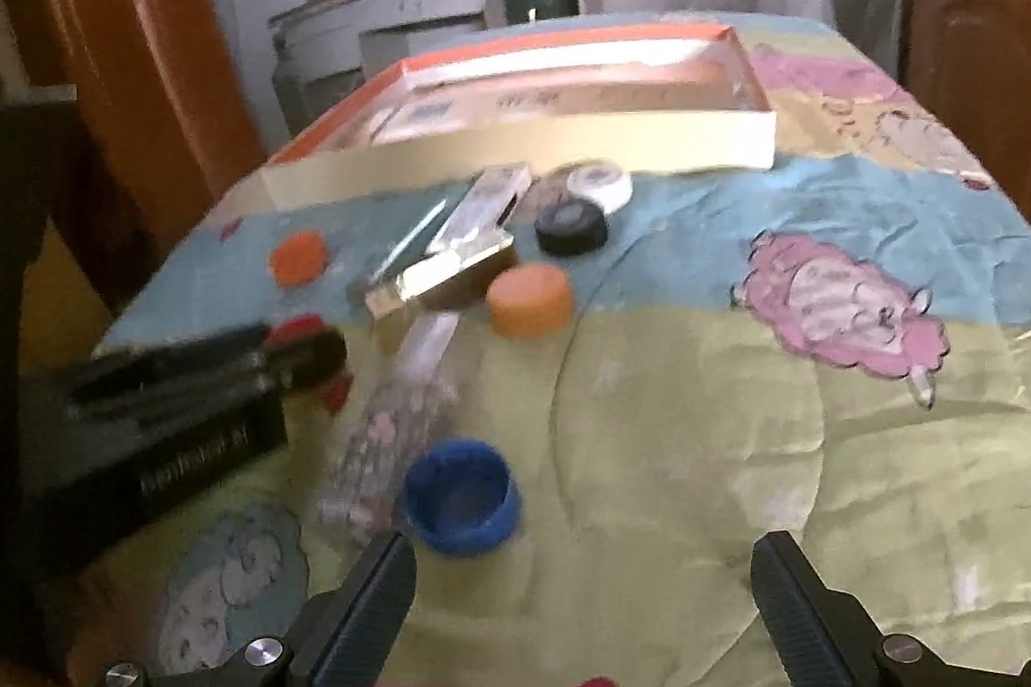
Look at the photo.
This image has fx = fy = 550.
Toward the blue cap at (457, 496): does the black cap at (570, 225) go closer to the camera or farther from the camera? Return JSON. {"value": "closer"}
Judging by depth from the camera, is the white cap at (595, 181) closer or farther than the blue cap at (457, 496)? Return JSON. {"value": "farther"}
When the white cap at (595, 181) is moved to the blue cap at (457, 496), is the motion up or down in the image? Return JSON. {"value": "down"}
